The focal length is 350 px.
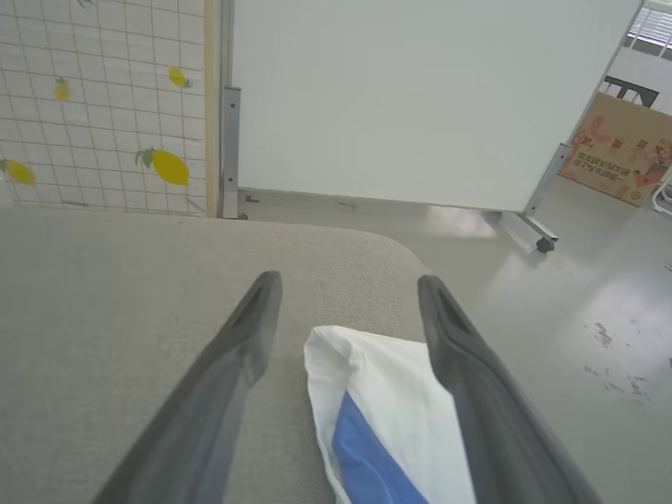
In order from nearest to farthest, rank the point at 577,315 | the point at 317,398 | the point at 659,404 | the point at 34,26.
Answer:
the point at 317,398, the point at 34,26, the point at 659,404, the point at 577,315

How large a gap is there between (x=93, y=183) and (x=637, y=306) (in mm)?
1677

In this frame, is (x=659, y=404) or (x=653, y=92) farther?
(x=653, y=92)

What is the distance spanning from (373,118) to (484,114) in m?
0.372

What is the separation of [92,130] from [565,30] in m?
1.303

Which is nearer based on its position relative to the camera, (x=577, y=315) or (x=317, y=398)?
(x=317, y=398)

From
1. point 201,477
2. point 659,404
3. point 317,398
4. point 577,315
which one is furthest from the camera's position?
point 577,315

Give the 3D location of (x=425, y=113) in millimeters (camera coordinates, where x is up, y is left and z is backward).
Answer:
(426, -280, -1063)

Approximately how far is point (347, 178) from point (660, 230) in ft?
5.820

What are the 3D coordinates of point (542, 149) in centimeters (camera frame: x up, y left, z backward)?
(36.8, -74.4, -122.8)

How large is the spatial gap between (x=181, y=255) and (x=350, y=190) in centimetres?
87.2

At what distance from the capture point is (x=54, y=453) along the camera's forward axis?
190 millimetres

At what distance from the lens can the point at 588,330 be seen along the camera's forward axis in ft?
3.224

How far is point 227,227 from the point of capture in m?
0.421

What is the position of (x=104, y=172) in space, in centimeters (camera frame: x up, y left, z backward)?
(19.2, 55.9, -82.5)

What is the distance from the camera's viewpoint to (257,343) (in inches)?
3.41

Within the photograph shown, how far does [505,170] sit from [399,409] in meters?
1.239

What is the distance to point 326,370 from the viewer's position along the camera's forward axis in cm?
25.4

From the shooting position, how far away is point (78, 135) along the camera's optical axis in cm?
76.5

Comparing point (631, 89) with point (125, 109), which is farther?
point (631, 89)

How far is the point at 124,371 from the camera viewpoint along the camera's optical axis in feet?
0.782

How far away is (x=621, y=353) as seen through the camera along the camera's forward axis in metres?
0.930

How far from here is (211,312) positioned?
0.300 metres
